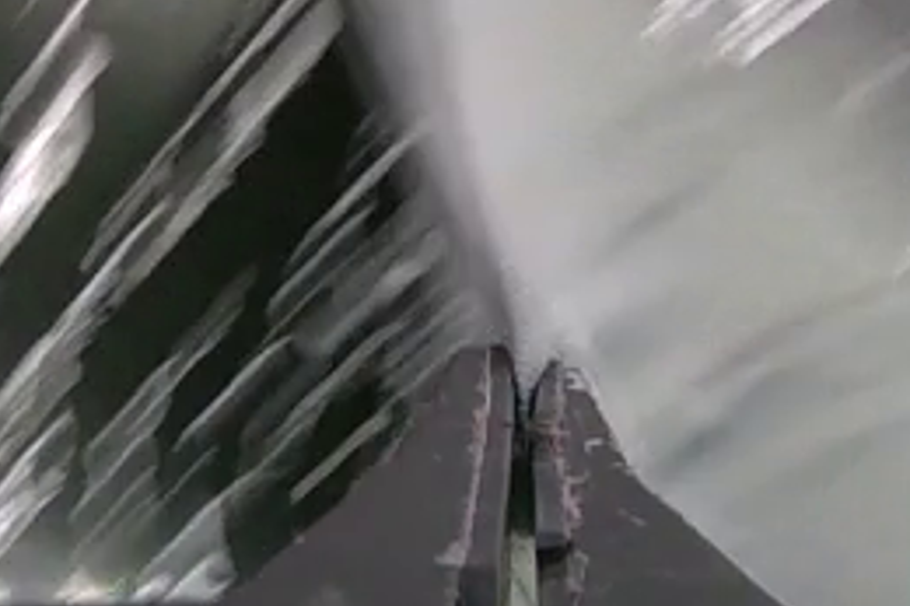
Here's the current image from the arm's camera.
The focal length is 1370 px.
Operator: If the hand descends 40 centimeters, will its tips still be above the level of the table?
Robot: Nope
